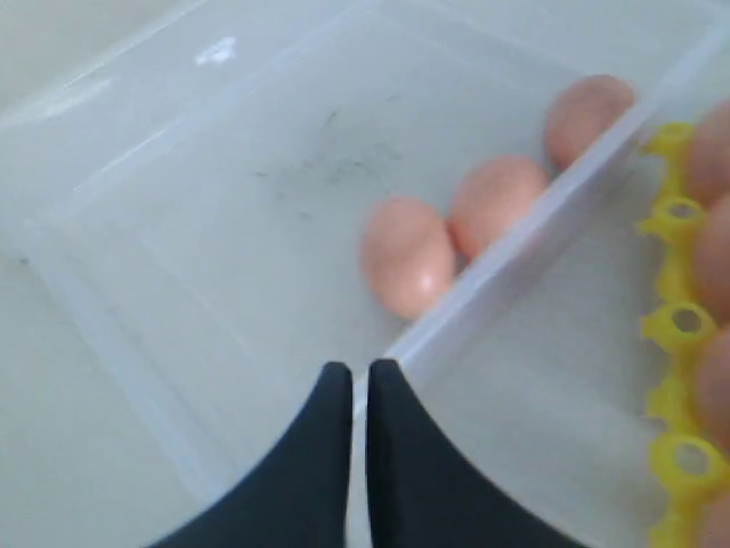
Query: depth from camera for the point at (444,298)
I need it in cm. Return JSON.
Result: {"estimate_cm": 23.5}
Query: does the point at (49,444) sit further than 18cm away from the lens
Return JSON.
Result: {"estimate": true}
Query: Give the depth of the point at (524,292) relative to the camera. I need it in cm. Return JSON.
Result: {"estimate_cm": 25.8}
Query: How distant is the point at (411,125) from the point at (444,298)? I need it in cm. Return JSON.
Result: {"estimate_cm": 13.4}
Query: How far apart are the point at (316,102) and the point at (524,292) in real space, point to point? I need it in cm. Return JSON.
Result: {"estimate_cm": 18.0}
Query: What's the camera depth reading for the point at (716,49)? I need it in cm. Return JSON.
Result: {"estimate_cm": 33.4}
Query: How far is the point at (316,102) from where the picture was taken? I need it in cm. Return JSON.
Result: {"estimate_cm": 35.4}
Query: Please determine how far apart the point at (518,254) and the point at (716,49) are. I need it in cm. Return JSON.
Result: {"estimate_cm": 20.5}
